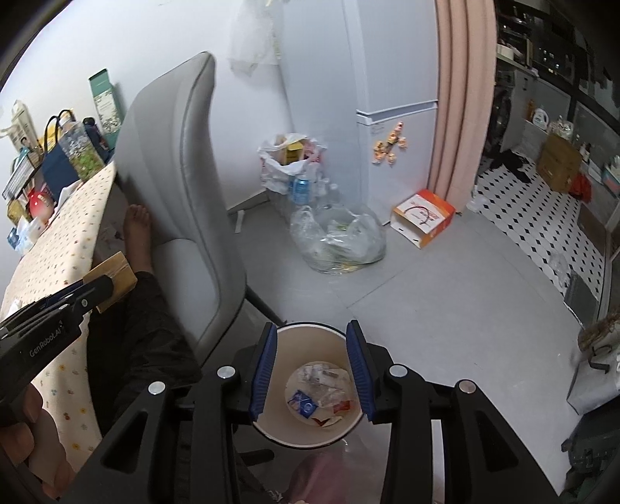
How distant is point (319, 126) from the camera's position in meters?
0.877

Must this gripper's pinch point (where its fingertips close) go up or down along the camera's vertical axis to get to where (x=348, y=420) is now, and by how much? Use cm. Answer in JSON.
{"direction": "down", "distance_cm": 29.0}

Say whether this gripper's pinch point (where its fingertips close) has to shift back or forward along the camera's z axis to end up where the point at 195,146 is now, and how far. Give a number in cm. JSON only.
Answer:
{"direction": "forward", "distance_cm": 14.7}

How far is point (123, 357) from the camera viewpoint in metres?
0.279

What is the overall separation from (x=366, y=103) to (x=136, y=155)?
683 millimetres

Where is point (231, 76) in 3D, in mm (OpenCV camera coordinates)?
(-341, -828, 759)

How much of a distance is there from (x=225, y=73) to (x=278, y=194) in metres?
0.647

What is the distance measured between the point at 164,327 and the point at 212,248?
18.0 cm

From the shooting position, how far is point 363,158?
30.82 inches

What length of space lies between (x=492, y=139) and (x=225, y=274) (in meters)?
1.812

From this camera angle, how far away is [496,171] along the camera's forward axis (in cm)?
130.0

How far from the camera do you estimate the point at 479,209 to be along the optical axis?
109.2 centimetres

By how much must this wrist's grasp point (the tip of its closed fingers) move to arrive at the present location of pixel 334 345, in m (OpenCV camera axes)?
(0.050, 0.129, 0.347)

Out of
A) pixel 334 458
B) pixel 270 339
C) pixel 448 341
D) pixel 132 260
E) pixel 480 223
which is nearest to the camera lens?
pixel 270 339

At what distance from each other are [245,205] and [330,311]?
0.797 metres

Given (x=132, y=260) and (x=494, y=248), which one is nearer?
(x=132, y=260)

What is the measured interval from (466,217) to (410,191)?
38.4 cm

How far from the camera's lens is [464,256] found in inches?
36.97

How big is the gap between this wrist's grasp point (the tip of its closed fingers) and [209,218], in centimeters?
29.4

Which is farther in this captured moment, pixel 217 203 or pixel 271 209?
pixel 271 209

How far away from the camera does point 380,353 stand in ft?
0.298

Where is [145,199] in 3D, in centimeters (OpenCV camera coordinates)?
(-46.2, -18.6, 53.6)

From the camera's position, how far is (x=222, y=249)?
405 mm

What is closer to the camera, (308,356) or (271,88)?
(308,356)

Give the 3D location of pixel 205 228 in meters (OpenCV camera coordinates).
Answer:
(-0.167, -0.059, 0.352)

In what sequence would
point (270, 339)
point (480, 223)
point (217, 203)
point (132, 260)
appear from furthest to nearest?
point (480, 223) → point (132, 260) → point (217, 203) → point (270, 339)

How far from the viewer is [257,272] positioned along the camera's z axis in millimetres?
1056
